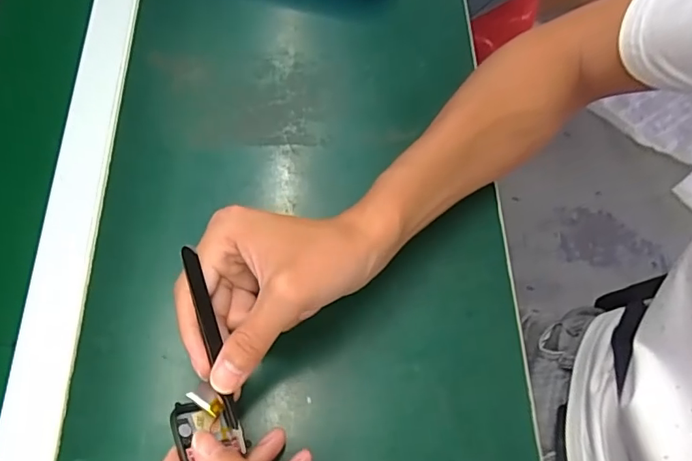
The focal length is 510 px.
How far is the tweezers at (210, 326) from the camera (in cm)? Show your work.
Edge pixels: (186, 246), (236, 429)
Actual span across the view ≈ 10.8 cm
Span in pixels = √((236 − 186)² + (429 − 246)²) = 190 px
Depth = focal length × actual span ÷ span in pixels = 510 × 10.8 ÷ 190 = 29.0 cm
